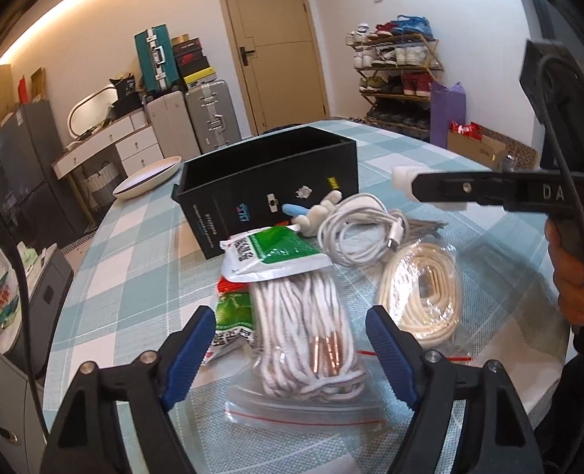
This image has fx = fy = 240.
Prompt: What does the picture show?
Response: A robot gripper is over a table holding an open bin, packaged items and white cables, with luggage and a shoe rack in the room behind.

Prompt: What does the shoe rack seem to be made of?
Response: It seems to be made of wood.

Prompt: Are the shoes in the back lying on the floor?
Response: No, they're on a rack.

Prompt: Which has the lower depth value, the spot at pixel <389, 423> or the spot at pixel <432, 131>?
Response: the spot at pixel <389, 423>

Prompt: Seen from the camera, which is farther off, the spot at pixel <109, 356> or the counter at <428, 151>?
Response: the counter at <428, 151>

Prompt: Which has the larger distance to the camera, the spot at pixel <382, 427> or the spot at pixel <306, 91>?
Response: the spot at pixel <306, 91>

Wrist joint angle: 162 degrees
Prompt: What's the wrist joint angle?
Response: The wrist joint angle is 162 degrees.

